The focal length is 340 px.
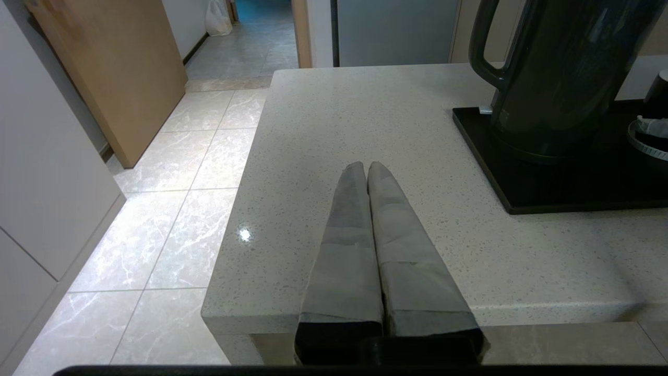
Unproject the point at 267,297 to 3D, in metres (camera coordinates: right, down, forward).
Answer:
(-0.072, 0.109, 0.353)

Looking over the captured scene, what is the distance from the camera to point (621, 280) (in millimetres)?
349

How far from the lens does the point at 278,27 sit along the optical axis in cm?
460.8

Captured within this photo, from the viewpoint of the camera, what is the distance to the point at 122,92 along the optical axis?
2.035 meters

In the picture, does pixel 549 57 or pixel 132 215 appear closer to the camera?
pixel 549 57

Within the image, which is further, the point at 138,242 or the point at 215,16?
the point at 215,16

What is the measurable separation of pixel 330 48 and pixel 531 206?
1922 millimetres

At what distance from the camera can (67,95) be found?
67.82 inches

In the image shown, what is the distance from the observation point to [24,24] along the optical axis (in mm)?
1505

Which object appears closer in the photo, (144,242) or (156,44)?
(144,242)

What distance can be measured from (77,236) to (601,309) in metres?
1.879

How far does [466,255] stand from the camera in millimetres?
383

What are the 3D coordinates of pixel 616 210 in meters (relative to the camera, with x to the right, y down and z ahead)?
(0.352, 0.023, 0.426)

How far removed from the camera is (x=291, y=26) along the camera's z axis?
4.601 meters

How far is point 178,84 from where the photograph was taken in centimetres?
290.1

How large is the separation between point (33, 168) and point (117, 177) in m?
0.716

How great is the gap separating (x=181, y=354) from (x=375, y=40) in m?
1.712
